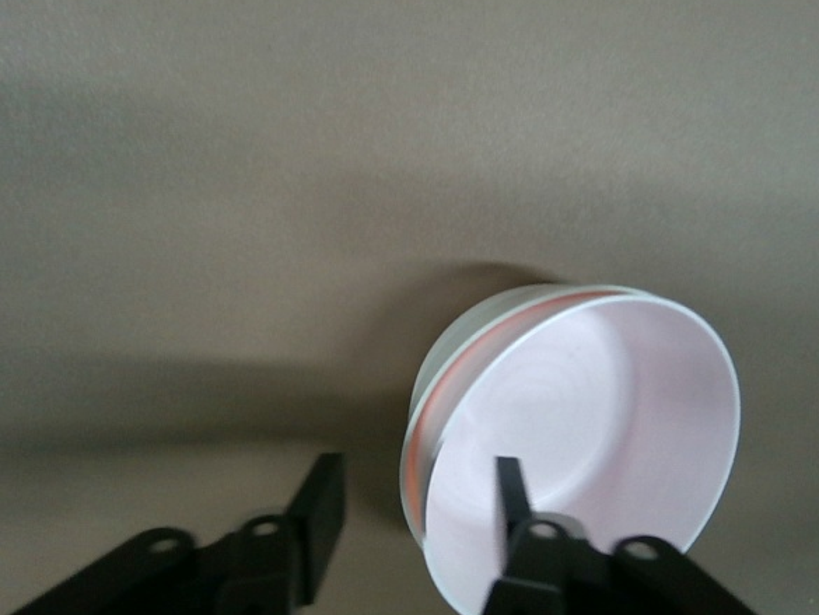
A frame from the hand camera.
**Exercise: find the lateral displacement from the fingertips to the pink bowl at <602, 408>. Round it.**
Right: 7 centimeters.

**Are the gripper and the white bowl at <417, 413> aligned to within 5 centimeters? (Y/N)**
Y.

**Depth reading at the white bowl at <417, 413>? Round it.**
16 centimeters.

**Please estimate how far the pink bowl at <602, 408> lies ahead of the gripper tips along its pointing axis. Round it.**
5 centimeters.

